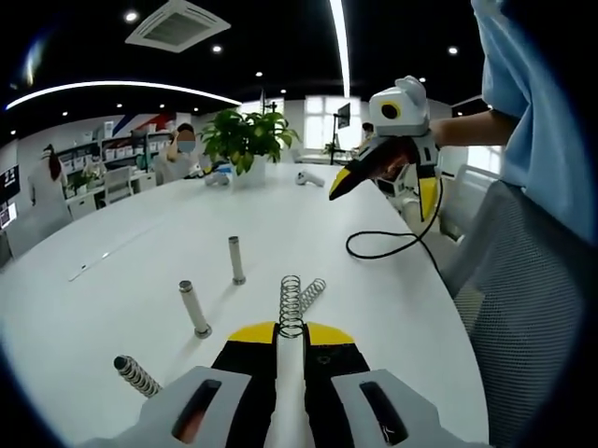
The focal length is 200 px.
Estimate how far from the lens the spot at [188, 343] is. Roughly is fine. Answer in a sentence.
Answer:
The camera depth at the spot at [188, 343] is 6 inches.
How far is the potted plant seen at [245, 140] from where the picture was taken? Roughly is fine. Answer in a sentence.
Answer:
The distance between the camera and the potted plant seen at [245, 140] comes out to 25 inches.
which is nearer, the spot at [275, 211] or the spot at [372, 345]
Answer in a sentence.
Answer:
Checking the spot at [275, 211] against the spot at [372, 345], the one with less depth is the spot at [372, 345].
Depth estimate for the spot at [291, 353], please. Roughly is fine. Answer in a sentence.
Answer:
Along the camera's viewing axis, the spot at [291, 353] is 6 inches out.
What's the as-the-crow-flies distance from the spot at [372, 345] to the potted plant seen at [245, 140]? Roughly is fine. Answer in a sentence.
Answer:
Measured in 3D, the distance from the spot at [372, 345] to the potted plant seen at [245, 140] is 28 inches.
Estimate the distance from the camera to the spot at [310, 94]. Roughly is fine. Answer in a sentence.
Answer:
Relative to the camera, the spot at [310, 94] sits at a depth of 184 inches.
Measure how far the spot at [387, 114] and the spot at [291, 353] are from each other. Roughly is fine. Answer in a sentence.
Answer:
The spot at [387, 114] and the spot at [291, 353] are 11 inches apart.
